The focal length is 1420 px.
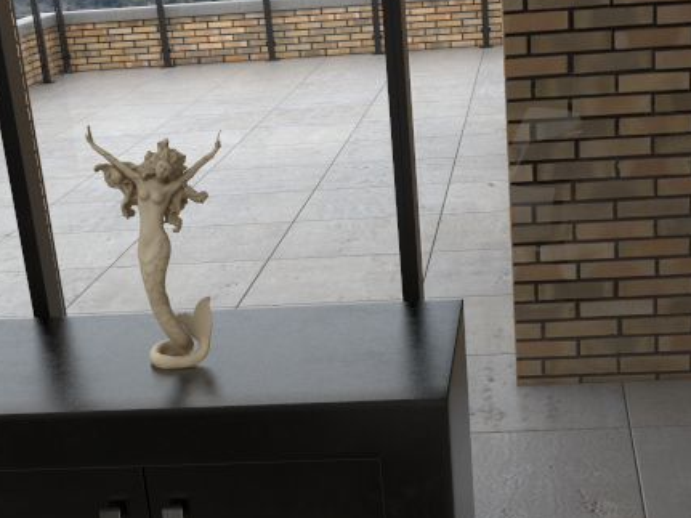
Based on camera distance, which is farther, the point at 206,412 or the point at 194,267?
the point at 194,267

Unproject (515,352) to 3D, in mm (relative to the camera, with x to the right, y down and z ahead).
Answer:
(391, 212, 3257)

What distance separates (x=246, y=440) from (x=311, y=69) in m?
0.96

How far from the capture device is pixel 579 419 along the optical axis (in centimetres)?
328

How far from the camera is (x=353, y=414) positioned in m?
2.50

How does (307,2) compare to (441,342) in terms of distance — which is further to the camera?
(307,2)

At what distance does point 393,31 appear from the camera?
3059mm

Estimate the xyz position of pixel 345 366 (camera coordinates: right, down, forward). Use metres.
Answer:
(0.00, 0.20, 2.68)

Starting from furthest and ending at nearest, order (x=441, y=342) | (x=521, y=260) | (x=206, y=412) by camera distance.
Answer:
(x=521, y=260)
(x=441, y=342)
(x=206, y=412)

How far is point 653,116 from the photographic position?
10.1 feet

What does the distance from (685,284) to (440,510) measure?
959 mm

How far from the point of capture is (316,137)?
3.19 m

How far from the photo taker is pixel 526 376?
327 centimetres

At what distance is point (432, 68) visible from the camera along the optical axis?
10.2 feet

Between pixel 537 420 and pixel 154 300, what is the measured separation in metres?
1.03

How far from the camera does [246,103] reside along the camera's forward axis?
3191 millimetres

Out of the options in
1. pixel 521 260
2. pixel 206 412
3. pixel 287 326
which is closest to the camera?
pixel 206 412

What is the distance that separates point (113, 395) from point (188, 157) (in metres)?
0.77

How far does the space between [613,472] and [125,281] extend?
1.22 meters

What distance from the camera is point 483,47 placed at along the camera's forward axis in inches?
122

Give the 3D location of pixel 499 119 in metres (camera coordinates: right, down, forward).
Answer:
(0.33, -0.30, 3.13)

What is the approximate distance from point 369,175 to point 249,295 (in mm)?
397

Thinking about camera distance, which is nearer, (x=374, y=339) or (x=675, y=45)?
(x=374, y=339)
